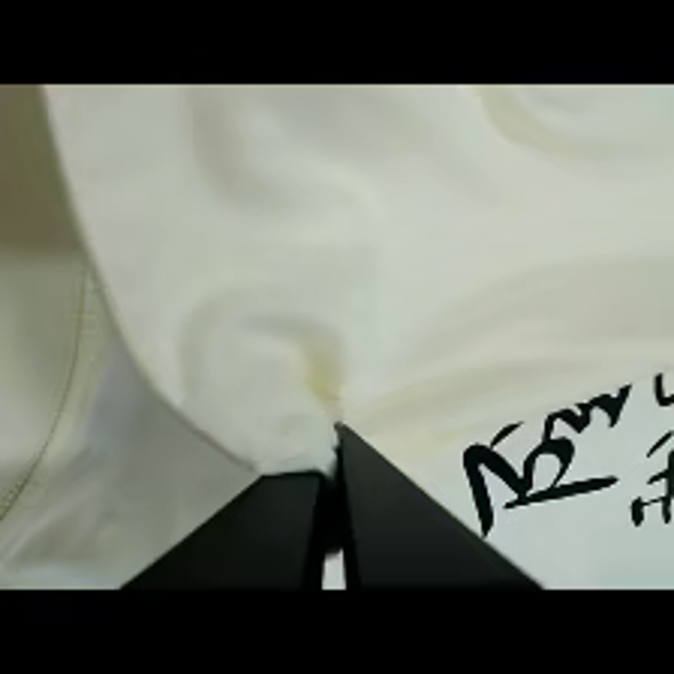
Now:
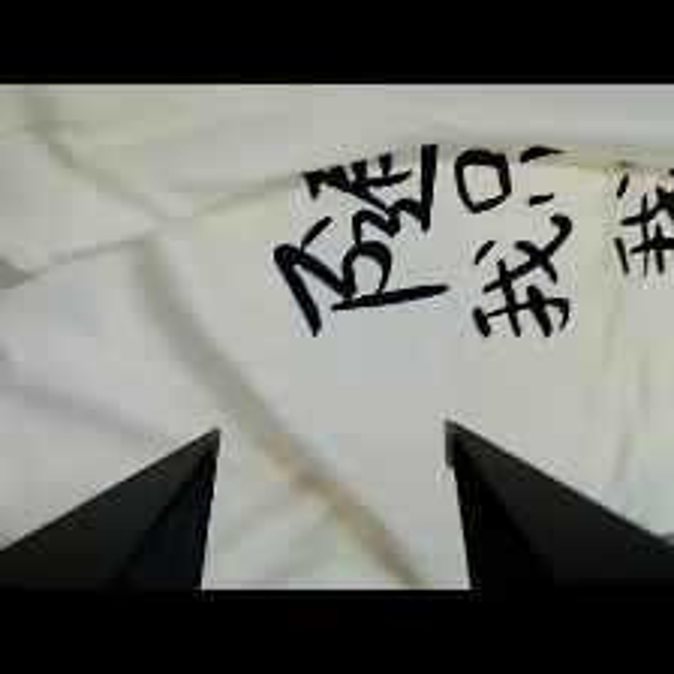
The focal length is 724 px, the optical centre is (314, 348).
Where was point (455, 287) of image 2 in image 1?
[624, 479]
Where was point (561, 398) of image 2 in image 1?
out of view
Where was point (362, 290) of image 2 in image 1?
[537, 486]
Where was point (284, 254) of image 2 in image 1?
[472, 455]
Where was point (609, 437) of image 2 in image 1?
out of view
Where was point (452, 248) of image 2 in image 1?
[632, 441]
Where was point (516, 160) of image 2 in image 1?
out of view
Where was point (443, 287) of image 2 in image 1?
[613, 479]
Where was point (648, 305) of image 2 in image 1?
out of view
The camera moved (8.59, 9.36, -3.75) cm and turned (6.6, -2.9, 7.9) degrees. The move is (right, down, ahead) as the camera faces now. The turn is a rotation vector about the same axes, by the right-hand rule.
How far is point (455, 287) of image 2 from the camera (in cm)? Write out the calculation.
Same point in image 1: (624, 479)
Lens distortion: small
With the camera's turn undone = (624, 479) rotated by (-6.6, 2.9, -7.9) degrees = (699, 522)
Parallax in x = 699 - 455 = 244 px
Pixels from centre = 699 - 314 = 385 px
Depth = (focal length * move right - pixels from centre * move ahead) / parallax = (724 * 8.59 - 385 * (-3.75)) / 244 = (6219.16 - (-1443.75)) / 244 = 7662.91 / 244 = 31.4 cm
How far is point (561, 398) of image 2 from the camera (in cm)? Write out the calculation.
Same point in image 1: out of view, so can't triangulate
Depth by eye ~ 34.9 cm
